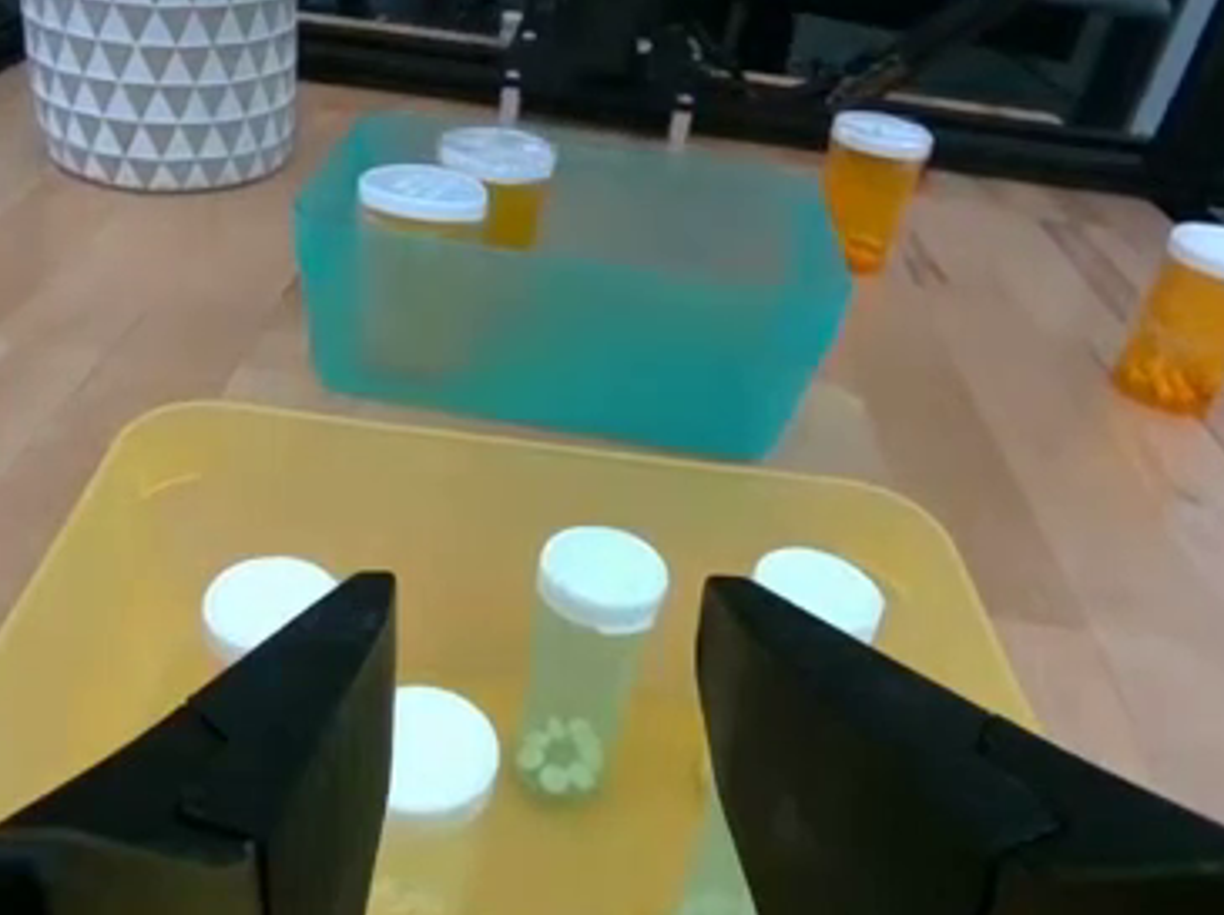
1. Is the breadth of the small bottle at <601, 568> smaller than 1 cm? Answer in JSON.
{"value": false}
